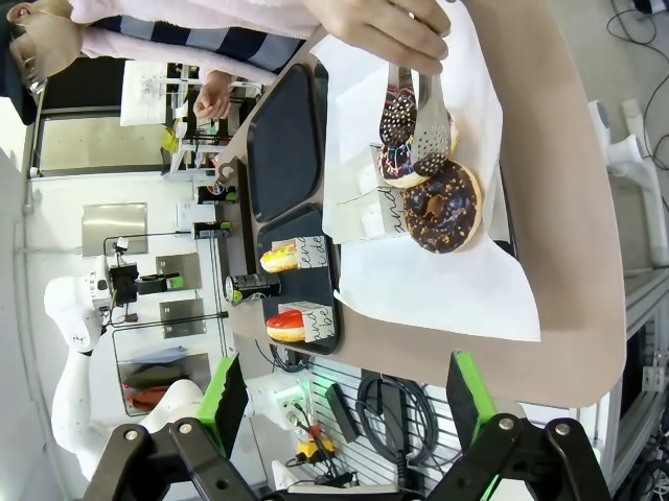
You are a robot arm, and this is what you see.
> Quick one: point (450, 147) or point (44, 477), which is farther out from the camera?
point (44, 477)
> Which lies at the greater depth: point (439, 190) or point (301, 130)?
point (301, 130)
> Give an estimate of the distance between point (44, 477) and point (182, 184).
~3506 mm
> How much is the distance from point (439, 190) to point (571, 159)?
~128 mm
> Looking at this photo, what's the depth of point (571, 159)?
~265 mm
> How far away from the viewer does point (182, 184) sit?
~3935 mm
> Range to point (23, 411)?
~2398 mm
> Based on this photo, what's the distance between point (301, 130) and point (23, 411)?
~3675 mm
